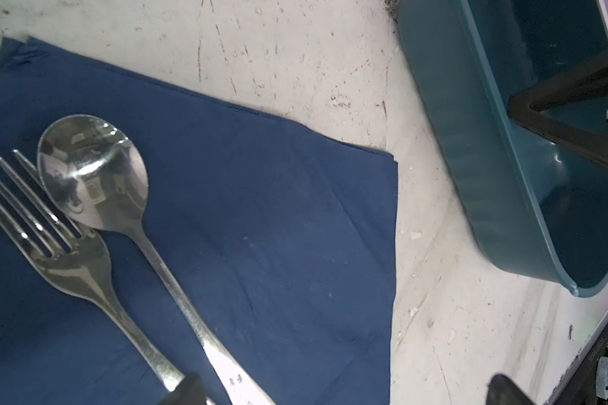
Input: To centre the fork @ 69,257 in the photo, should the fork @ 69,257 be slid left or right, as seen from the camera?
A) right B) left
Output: A
Input: If the next step is grabbing the fork @ 69,257, which way, left or right in the camera image, should the gripper head?
A) left B) right
Output: A
